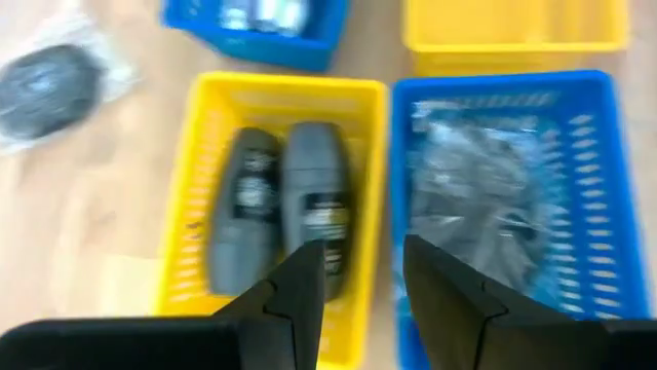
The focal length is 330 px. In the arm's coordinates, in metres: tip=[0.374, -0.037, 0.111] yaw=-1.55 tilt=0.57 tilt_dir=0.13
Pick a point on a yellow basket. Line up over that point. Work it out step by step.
Yellow basket: pixel (468, 36)
Where the gripper would land: (359, 252)
Error right in the image ≈ 0.083 m
Error up in the image ≈ 0.156 m
Image right, in the arm's axes = (cos(yaw), sin(yaw)) = (cos(-1.55), sin(-1.55)) = (0.021, -1.000)
Image up, in the arm's axes = (-sin(yaw), cos(yaw)) = (1.000, 0.021)
Move = error right * image right + error up * image up = 0.083 * (0.021, -1.000) + 0.156 * (1.000, 0.021) = (0.158, -0.080) m
Target = tip + move = (0.374, -0.037) + (0.158, -0.080) = (0.532, -0.117) m
Length of the move = sqrt(0.158^2 + (-0.080)^2) = 0.177 m
Lined up before the move (within 0.02 m)? 0.177 >= 0.02, so no
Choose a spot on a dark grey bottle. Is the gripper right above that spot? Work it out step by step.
Dark grey bottle: pixel (244, 237)
Where the gripper would land: (359, 252)
Error right in the image ≈ -0.065 m
Error up in the image ≈ 0.008 m
Image right, in the arm's axes = (cos(yaw), sin(yaw)) = (cos(-1.55), sin(-1.55)) = (0.021, -1.000)
Image up, in the arm's axes = (-sin(yaw), cos(yaw)) = (1.000, 0.021)
Move = error right * image right + error up * image up = -0.065 * (0.021, -1.000) + 0.008 * (1.000, 0.021) = (0.007, 0.065) m
Target = tip + move = (0.374, -0.037) + (0.007, 0.065) = (0.381, 0.028) m
Length of the move = sqrt(0.007^2 + 0.065^2) = 0.065 m
Lined up (within 0.02 m)? 0.065 >= 0.02, so no
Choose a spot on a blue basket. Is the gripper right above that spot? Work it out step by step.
Blue basket: pixel (596, 258)
Where the gripper would land: (359, 252)
Error right in the image ≈ 0.125 m
Error up in the image ≈ -0.003 m
Image right, in the arm's axes = (cos(yaw), sin(yaw)) = (cos(-1.55), sin(-1.55)) = (0.021, -1.000)
Image up, in the arm's axes = (-sin(yaw), cos(yaw)) = (1.000, 0.021)
Move = error right * image right + error up * image up = 0.125 * (0.021, -1.000) + (-0.003) * (1.000, 0.021) = (0.000, -0.125) m
Target = tip + move = (0.374, -0.037) + (0.000, -0.125) = (0.374, -0.162) m
Length of the move = sqrt(0.000^2 + (-0.125)^2) = 0.125 m
Lined up (within 0.02 m)? 0.125 >= 0.02, so no
